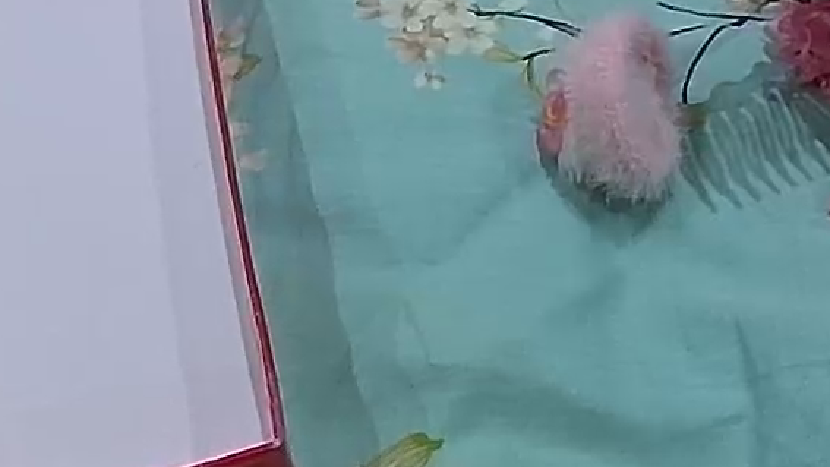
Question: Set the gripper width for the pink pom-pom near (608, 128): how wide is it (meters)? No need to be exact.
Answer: Approx. 0.04m.

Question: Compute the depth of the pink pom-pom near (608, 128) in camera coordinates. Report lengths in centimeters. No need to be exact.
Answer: Approx. 23cm.

